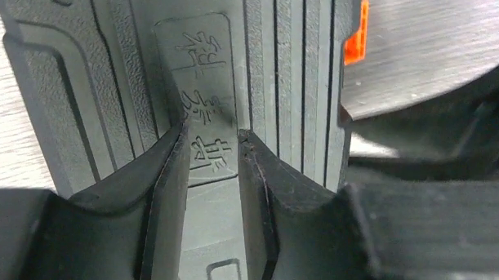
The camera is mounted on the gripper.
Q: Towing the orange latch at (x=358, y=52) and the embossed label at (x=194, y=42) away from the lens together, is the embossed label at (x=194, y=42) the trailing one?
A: yes
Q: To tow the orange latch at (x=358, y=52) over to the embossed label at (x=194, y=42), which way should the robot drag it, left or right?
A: left
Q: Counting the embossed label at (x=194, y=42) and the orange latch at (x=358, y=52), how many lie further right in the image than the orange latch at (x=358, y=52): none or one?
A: none
